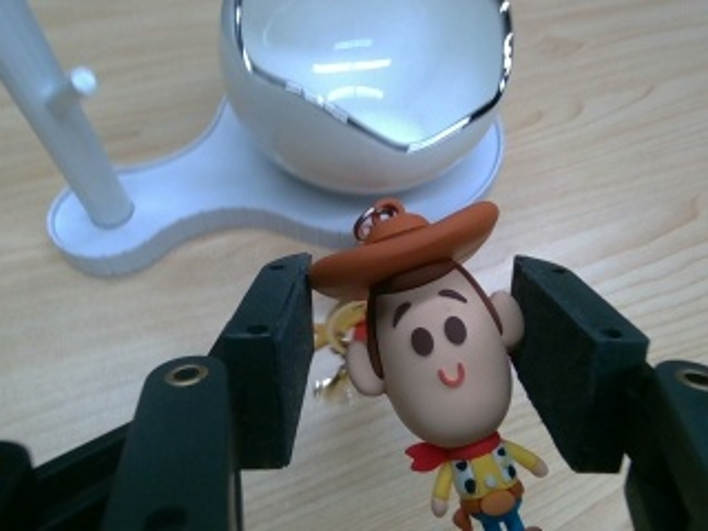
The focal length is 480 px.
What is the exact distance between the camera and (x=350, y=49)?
0.869 ft

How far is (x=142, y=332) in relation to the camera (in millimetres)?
218

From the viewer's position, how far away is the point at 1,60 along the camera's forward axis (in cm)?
16.0

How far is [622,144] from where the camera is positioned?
12.05 inches

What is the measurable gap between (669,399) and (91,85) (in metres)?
0.161

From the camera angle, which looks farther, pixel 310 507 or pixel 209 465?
pixel 310 507

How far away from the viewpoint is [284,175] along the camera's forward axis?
0.255 meters

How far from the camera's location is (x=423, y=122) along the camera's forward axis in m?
0.251

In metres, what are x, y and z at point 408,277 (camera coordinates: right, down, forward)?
(0.010, 0.002, 0.091)

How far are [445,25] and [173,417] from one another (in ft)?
0.817

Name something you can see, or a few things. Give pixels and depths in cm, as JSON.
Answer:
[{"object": "slanted white post", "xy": [40, 105], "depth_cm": 17.5}, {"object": "white stand", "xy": [226, 193], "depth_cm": 24.7}, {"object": "glossy white bowl", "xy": [368, 94], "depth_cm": 26.6}, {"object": "small cowboy figurine", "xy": [439, 355], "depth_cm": 8.5}]

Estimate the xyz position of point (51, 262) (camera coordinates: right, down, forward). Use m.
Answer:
(-0.148, -0.002, 0.236)

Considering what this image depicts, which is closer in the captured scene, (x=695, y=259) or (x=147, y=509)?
(x=147, y=509)

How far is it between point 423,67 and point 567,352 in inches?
8.95

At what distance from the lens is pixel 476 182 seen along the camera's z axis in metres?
0.262

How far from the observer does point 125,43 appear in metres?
0.334

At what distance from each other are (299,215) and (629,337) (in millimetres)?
188

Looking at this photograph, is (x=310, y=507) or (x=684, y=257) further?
(x=684, y=257)
